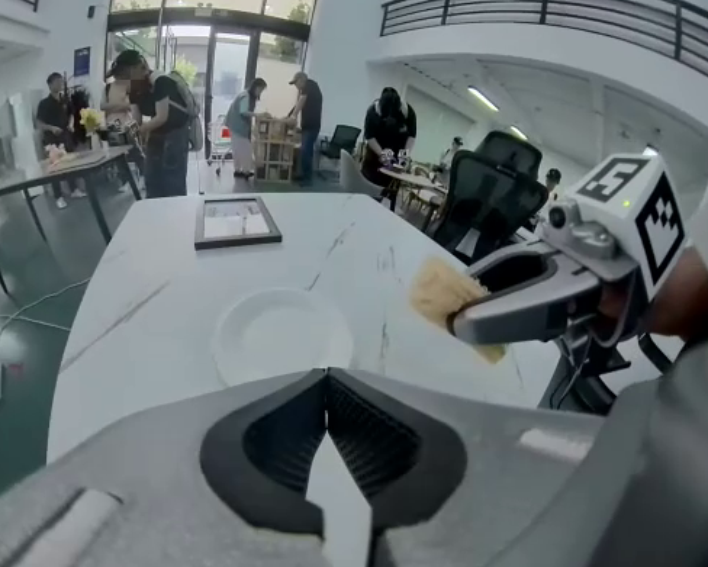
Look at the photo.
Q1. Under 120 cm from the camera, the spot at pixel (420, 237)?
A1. yep

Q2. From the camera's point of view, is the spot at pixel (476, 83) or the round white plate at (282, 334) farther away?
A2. the spot at pixel (476, 83)

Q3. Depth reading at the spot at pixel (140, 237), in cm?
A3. about 28.5 cm

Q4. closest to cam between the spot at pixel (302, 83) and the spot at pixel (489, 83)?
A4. the spot at pixel (302, 83)

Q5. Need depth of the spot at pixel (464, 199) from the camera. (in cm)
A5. about 110.6 cm

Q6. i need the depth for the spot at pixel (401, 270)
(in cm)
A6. about 41.6 cm

